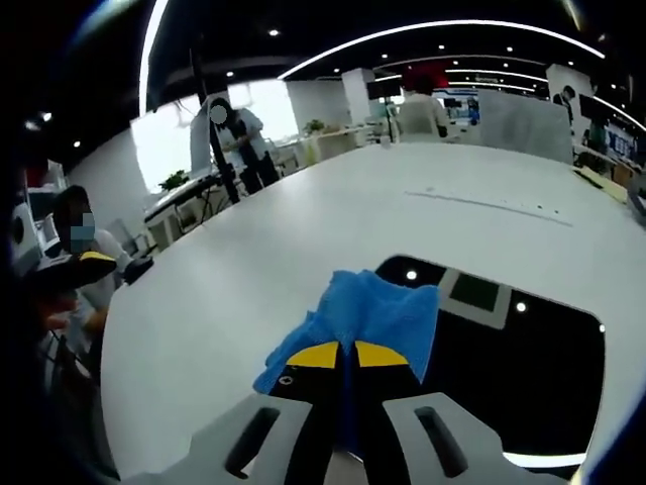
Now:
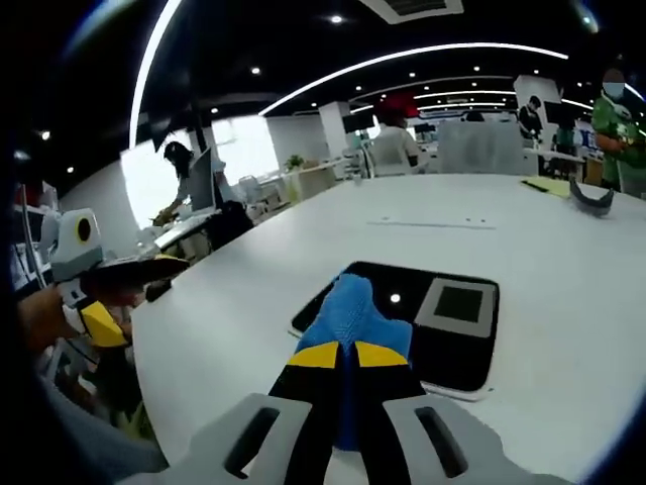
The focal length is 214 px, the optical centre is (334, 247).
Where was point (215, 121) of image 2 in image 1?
[231, 85]
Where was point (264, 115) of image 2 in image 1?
[284, 79]
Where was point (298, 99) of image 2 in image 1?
[319, 64]
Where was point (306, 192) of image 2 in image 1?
[325, 157]
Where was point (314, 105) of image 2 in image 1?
[336, 71]
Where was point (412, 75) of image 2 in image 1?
[441, 47]
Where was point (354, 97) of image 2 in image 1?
[379, 65]
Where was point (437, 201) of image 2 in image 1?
[487, 176]
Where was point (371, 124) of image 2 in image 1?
[398, 93]
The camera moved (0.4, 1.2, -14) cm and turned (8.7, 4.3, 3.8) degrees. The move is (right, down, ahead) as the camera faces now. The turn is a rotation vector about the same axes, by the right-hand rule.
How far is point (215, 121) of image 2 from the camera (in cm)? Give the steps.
In image 1: (231, 85)
Lens distortion: too large to triangulate
Estimated depth ≈ 374.7 cm
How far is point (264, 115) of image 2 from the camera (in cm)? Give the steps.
In image 1: (284, 79)
Lens distortion: too large to triangulate
Estimated depth ≈ 464.1 cm
